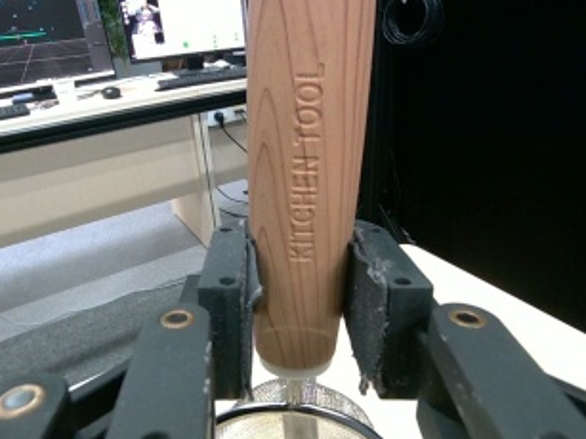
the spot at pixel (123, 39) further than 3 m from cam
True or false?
false
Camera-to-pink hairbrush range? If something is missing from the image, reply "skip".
skip
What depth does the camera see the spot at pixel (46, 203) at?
Roughly 1.43 m from the viewpoint.
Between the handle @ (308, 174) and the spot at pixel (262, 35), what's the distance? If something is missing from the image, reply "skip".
About 0.03 m, straight-line.
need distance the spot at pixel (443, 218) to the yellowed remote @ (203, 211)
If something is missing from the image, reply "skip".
skip
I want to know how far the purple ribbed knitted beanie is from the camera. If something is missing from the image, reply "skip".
skip
